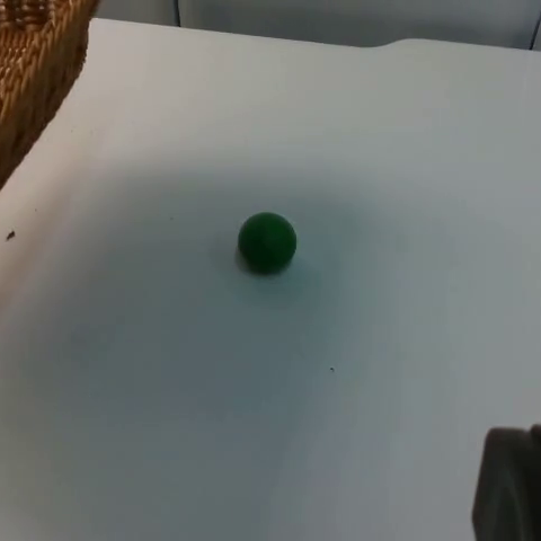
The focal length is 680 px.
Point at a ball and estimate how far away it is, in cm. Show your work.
Position in the image: (266, 241)
Opposite edges: (267, 212), (267, 275)
Size in the image = 275 - 212 = 63 px
True size ≈ 4.6 cm
Depth = focal length × true size / size in the image = 680 × 4.6 / 63 = 49.7 cm
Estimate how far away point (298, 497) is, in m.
0.397
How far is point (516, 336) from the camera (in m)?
0.472
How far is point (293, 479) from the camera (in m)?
0.405
